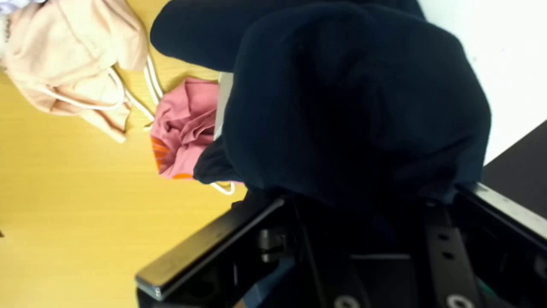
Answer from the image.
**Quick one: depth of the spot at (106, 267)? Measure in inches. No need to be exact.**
28 inches

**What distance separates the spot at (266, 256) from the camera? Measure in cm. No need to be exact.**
11 centimeters

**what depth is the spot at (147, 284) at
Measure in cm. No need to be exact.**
8 centimeters

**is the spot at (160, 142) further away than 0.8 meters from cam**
Nope

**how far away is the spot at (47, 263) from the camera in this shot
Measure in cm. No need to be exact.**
70 centimeters

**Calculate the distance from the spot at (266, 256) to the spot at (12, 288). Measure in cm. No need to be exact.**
95 centimeters

